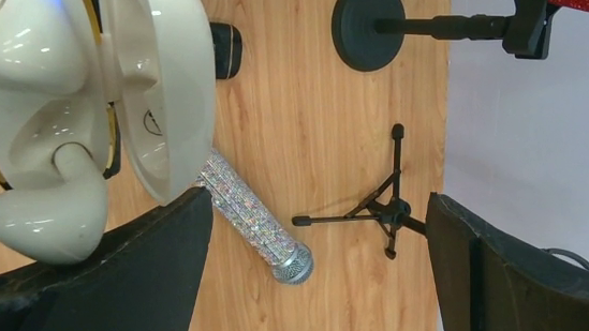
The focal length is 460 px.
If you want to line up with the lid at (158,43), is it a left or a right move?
Left
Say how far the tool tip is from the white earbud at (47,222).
Around 0.084 m
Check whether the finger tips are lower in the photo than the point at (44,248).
No
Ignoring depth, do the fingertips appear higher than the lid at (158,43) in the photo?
No
